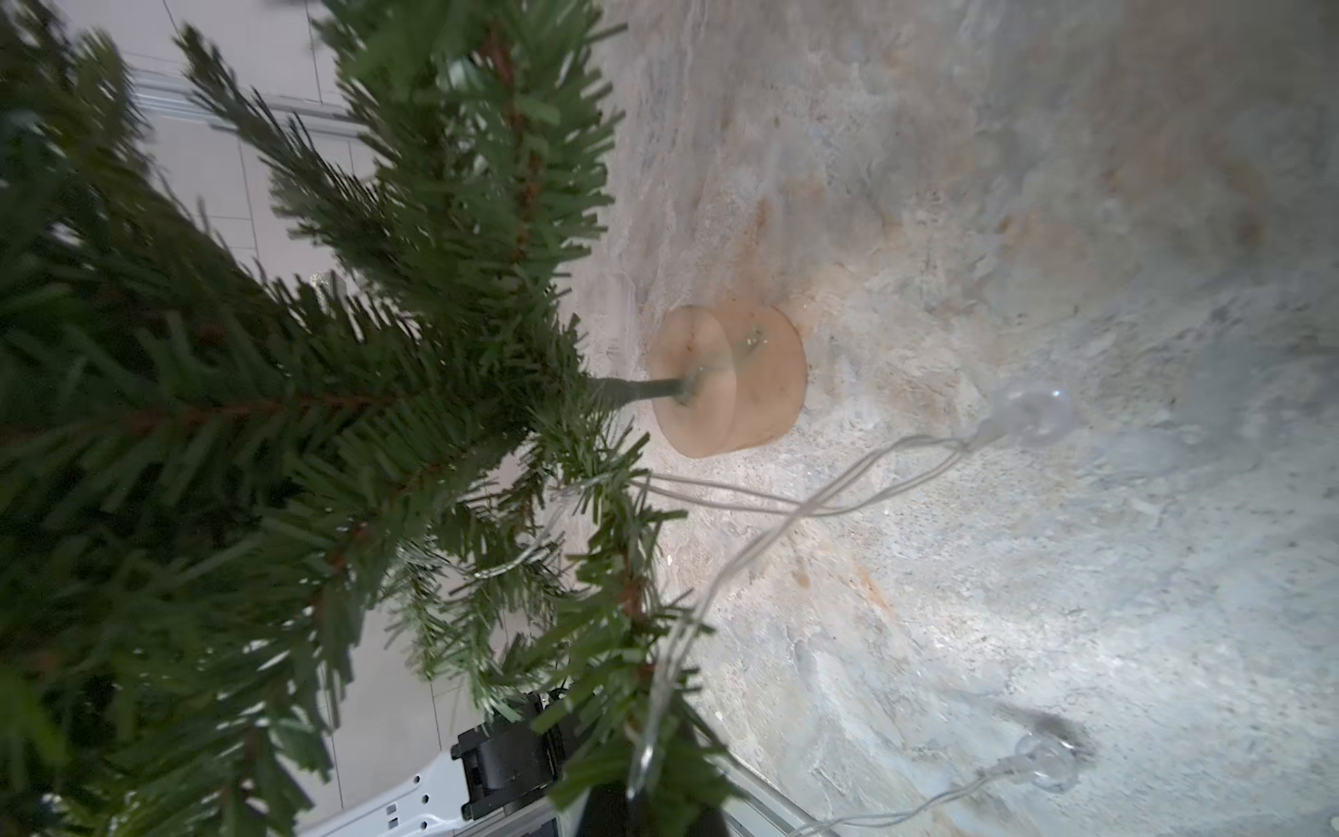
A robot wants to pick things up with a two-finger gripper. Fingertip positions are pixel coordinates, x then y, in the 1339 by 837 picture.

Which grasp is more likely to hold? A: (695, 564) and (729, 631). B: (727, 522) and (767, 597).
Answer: B

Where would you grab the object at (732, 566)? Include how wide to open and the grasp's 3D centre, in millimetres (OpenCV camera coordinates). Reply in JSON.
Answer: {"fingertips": [[734, 538], [757, 583]], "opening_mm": 30, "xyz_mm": [61, 70, 300]}

